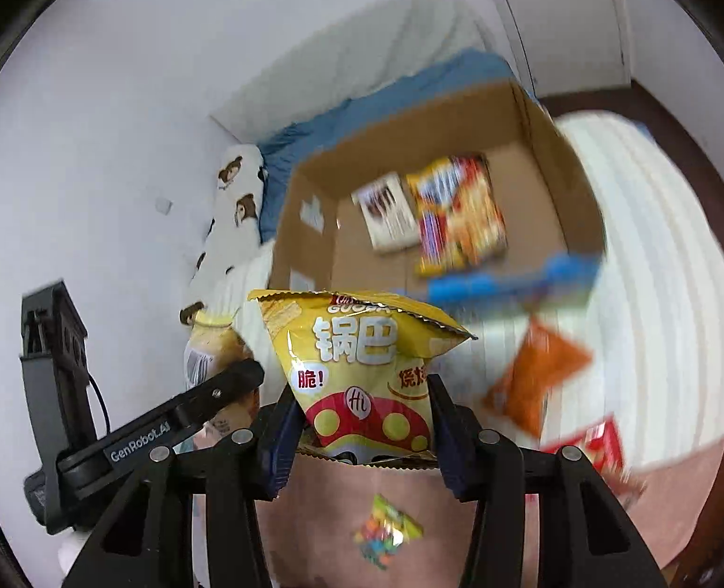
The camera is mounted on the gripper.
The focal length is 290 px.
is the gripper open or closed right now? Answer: it's closed around something it's holding.
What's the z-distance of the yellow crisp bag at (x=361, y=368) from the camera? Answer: 91 mm
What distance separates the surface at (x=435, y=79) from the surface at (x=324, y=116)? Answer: 619 mm
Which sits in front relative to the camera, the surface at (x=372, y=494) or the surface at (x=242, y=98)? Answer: the surface at (x=372, y=494)
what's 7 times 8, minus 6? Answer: 50
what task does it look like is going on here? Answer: it looks like snack packets are being moved into or out of a cardboard box.
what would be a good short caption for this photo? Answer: snack packets and a cardboard box on a bed
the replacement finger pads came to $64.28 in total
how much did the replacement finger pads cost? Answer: $64.28
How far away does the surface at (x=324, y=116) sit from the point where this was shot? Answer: 1330 mm
